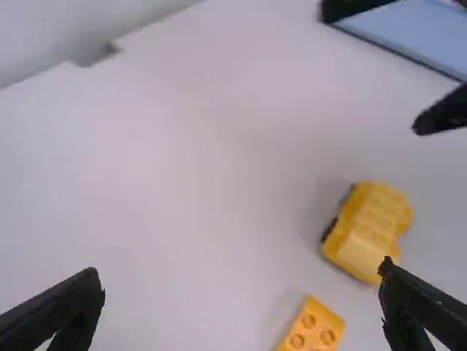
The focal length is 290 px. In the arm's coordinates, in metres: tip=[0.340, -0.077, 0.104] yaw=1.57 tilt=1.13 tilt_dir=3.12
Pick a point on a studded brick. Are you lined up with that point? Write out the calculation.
Studded brick: at (314, 331)
Spot straight below the gripper: (232, 349)
Offset right in the image ≈ 0.058 m
Offset up in the image ≈ 0.009 m
Image right, in the arm's axes = (cos(yaw), sin(yaw)) = (cos(1.57), sin(1.57)) = (0.001, 1.000)
Image up, in the arm's axes = (-sin(yaw), cos(yaw)) = (-1.000, 0.001)
Move = offset right × image right + offset up × image up = 0.058 × (0.001, 1.000) + 0.009 × (-1.000, 0.001) = (-0.009, 0.058) m
Target = tip + move = (0.340, -0.077) + (-0.009, 0.058) = (0.331, -0.019) m
Distance to move = √((-0.009)² + 0.058²) = 0.059 m
Lined up (within 0.02 m)? 0.059 ≥ 0.02, so no
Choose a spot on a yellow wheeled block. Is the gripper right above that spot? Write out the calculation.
Yellow wheeled block: at (368, 230)
Spot straight below the gripper: (232, 349)
Offset right in the image ≈ 0.111 m
Offset up in the image ≈ 0.081 m
Image right, in the arm's axes = (cos(yaw), sin(yaw)) = (cos(1.57), sin(1.57)) = (0.001, 1.000)
Image up, in the arm's axes = (-sin(yaw), cos(yaw)) = (-1.000, 0.001)
Move = offset right × image right + offset up × image up = 0.111 × (0.001, 1.000) + 0.081 × (-1.000, 0.001) = (-0.081, 0.111) m
Target = tip + move = (0.340, -0.077) + (-0.081, 0.111) = (0.259, 0.034) m
Distance to move = √((-0.081)² + 0.111²) = 0.137 m
Lined up (within 0.02 m)? 0.137 ≥ 0.02, so no
